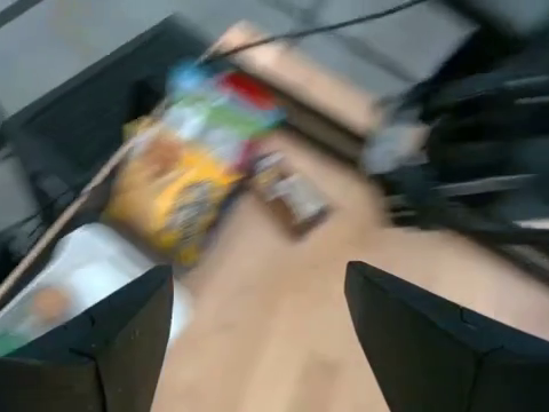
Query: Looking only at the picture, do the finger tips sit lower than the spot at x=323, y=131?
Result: Yes.
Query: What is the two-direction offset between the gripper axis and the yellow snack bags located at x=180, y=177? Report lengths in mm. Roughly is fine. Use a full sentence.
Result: To line the gripper up with the yellow snack bags located at x=180, y=177 in its own frame, it should move 55 millimeters to the left and 44 millimeters down.
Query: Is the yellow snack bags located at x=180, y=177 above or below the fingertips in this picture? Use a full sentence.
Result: In the picture, the yellow snack bags located at x=180, y=177 is above the fingertips.
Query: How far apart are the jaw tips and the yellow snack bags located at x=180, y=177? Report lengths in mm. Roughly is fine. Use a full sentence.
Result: Distance from the claw tips to the yellow snack bags located at x=180, y=177 is estimated at 283 millimeters.
